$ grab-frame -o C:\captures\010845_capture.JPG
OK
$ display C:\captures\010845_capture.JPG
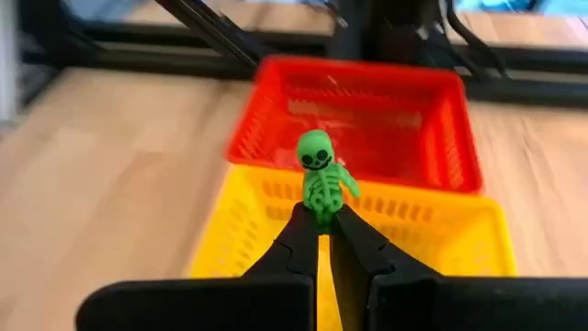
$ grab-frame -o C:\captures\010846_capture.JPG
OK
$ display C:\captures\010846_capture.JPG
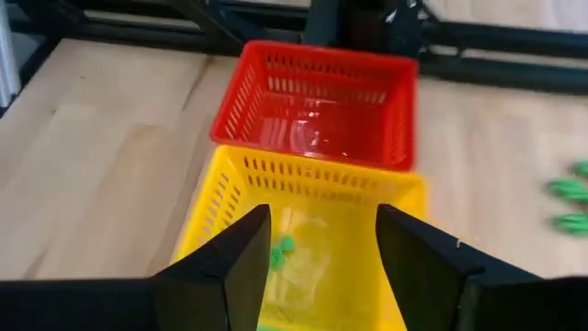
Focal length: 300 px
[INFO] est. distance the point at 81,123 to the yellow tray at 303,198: 9.6 inches
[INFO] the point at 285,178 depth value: 9.5 inches
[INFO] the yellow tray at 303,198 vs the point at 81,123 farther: The point at 81,123
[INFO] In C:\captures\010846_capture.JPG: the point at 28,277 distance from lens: 9.2 inches
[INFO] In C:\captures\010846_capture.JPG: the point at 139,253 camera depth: 9.6 inches
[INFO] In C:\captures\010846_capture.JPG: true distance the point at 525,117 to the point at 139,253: 15.1 inches
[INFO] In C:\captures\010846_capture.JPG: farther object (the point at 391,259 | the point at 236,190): The point at 236,190
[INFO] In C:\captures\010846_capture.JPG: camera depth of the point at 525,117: 11.7 inches
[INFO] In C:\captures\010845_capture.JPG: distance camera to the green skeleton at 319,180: 4.0 inches
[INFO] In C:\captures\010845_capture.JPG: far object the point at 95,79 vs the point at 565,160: The point at 95,79
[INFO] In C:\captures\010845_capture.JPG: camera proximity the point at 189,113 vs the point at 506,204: The point at 506,204
